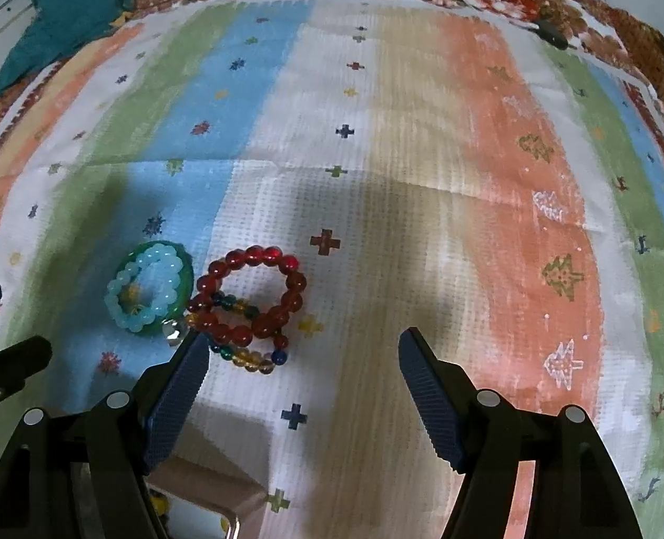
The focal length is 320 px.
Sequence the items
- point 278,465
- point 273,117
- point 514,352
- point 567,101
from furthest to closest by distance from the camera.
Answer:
point 567,101 > point 273,117 > point 514,352 > point 278,465

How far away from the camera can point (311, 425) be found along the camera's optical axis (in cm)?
17.5

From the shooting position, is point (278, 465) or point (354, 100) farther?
point (354, 100)

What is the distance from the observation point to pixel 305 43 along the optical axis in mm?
333

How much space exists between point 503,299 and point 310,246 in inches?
5.52

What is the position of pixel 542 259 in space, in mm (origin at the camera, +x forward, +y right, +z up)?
(213, 164, 6)

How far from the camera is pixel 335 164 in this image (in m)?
0.246

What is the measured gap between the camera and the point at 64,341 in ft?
0.626

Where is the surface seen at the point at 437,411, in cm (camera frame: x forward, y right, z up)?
(8.3, 3.1, -4.1)

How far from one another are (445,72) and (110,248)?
15.34 inches

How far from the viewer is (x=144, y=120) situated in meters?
0.289

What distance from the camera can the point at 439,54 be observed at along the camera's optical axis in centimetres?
32.3

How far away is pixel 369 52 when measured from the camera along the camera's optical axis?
0.320 meters

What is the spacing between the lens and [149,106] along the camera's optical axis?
0.979 feet

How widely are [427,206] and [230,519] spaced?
0.745 feet

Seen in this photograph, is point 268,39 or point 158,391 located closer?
point 158,391

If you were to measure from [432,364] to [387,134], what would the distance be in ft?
0.724
